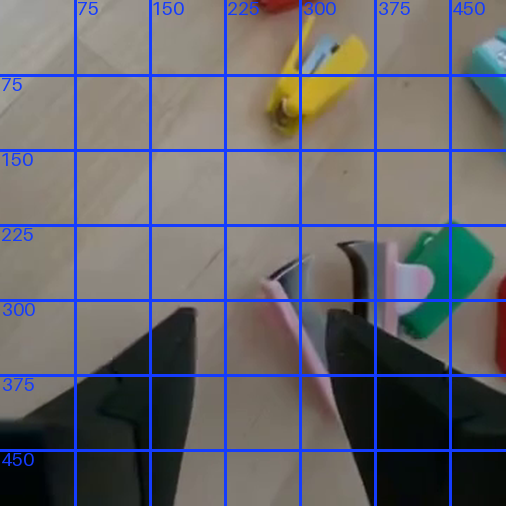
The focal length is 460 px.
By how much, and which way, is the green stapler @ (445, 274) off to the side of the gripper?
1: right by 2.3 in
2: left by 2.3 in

1

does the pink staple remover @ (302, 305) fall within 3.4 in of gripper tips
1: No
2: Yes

2

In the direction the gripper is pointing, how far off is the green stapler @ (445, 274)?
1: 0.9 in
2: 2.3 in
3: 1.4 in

3

